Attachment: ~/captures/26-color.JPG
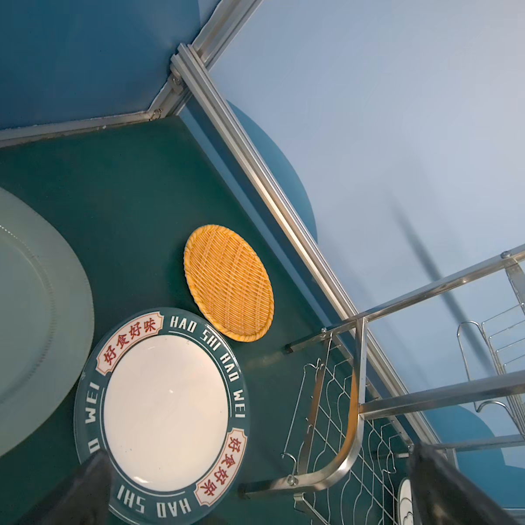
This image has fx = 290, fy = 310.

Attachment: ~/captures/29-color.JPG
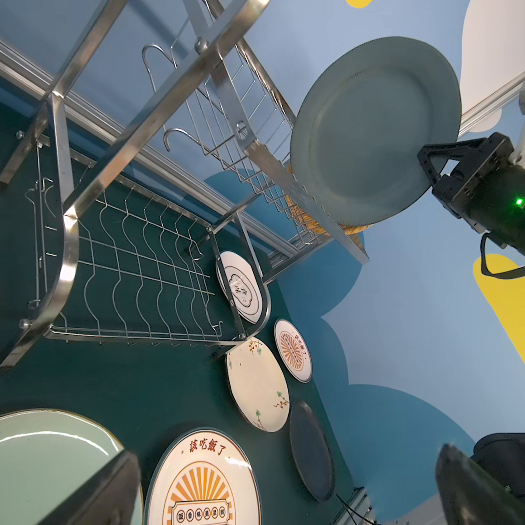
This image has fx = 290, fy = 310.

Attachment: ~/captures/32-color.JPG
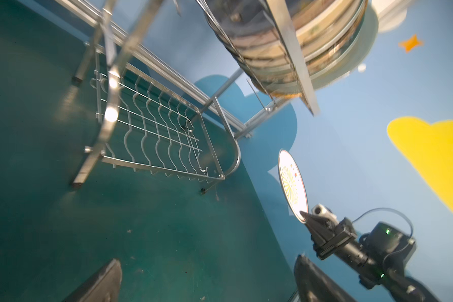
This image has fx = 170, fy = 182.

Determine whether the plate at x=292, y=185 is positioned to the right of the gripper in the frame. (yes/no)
yes

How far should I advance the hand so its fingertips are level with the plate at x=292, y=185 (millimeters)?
300 mm or so.

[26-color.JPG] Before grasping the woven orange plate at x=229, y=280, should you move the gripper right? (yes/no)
no

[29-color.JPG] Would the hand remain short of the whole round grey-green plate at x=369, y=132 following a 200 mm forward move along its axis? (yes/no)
yes

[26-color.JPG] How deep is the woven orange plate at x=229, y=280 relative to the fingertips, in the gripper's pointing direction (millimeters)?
333 mm.

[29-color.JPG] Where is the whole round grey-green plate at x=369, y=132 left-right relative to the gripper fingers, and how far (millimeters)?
It comes to 101 mm right.

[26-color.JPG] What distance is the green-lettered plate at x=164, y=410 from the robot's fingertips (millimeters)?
The fingertips are 233 mm from the green-lettered plate at x=164, y=410.

